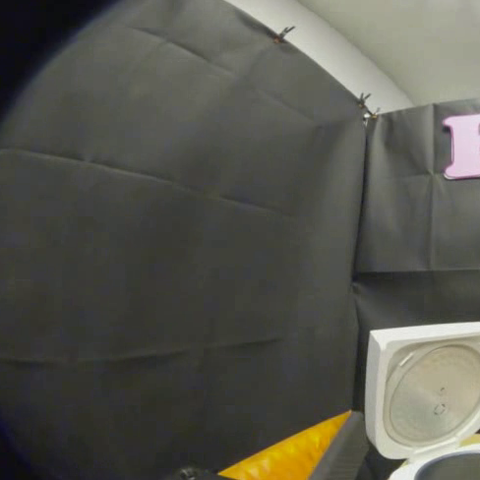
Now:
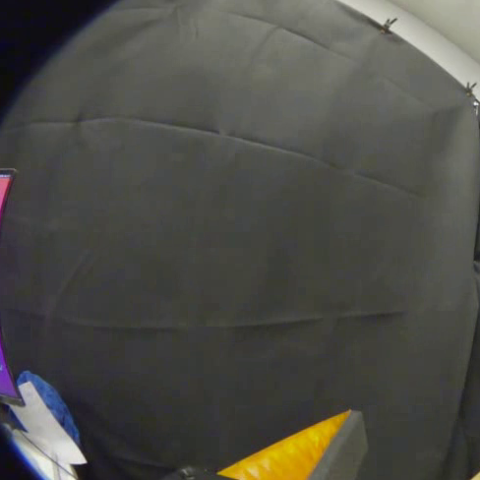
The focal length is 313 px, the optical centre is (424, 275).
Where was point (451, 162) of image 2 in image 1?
[329, 179]
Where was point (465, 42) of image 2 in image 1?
[374, 53]
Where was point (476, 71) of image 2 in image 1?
[379, 81]
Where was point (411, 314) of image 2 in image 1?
[283, 341]
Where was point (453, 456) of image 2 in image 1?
out of view
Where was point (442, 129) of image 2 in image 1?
[323, 144]
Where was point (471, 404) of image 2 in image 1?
hidden
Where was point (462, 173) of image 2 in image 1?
[341, 190]
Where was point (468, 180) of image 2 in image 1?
[347, 197]
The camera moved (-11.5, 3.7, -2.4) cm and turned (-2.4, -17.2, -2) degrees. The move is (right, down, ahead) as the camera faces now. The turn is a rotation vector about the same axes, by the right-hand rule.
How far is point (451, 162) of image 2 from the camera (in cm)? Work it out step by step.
In image 1: (329, 179)
Lens distortion: too large to triangulate
Depth by eye ≈ 116.6 cm
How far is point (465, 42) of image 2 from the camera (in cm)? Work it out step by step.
In image 1: (374, 53)
Lens distortion: too large to triangulate
Depth by eye ≈ 218.5 cm
